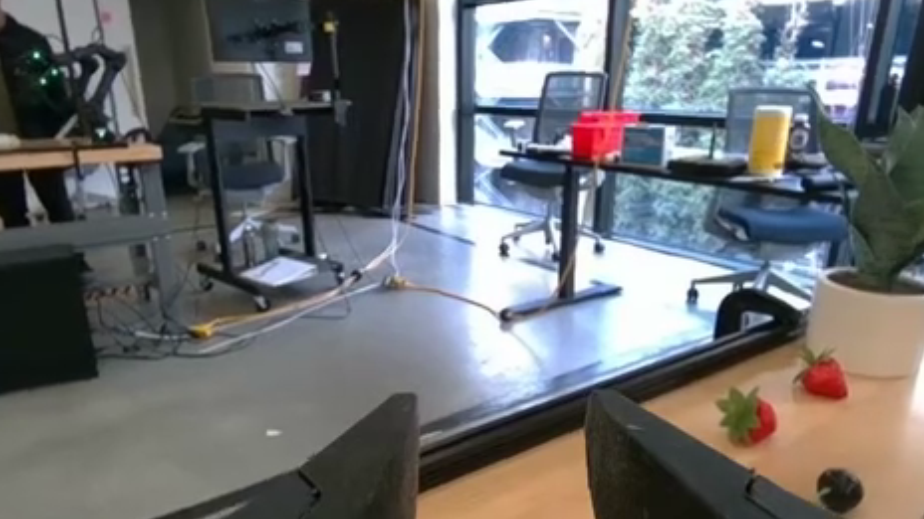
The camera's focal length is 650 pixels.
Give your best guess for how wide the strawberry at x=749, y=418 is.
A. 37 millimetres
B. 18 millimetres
A
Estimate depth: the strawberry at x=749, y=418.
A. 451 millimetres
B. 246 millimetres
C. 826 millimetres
A
